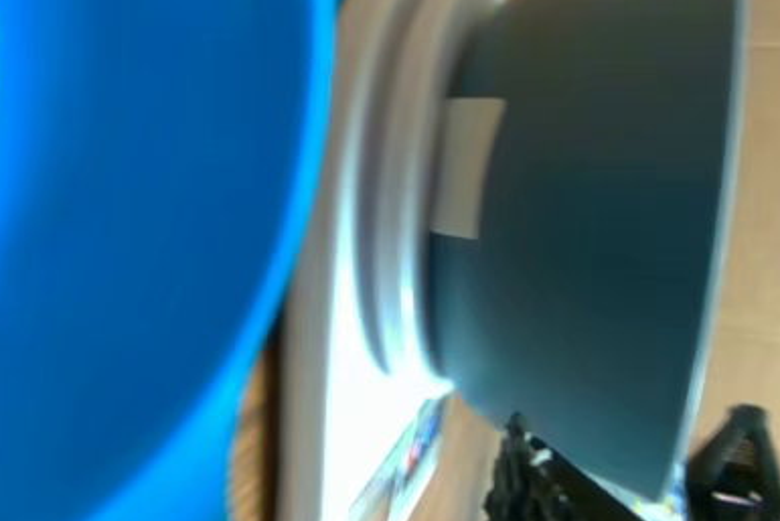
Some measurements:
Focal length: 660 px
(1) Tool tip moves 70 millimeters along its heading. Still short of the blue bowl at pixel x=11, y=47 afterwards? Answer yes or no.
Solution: No
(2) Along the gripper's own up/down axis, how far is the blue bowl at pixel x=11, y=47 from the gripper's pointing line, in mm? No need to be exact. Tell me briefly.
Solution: Just 54 millimeters up.
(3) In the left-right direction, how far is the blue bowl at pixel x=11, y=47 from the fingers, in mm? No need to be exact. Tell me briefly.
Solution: Something like 47 millimeters to the left.
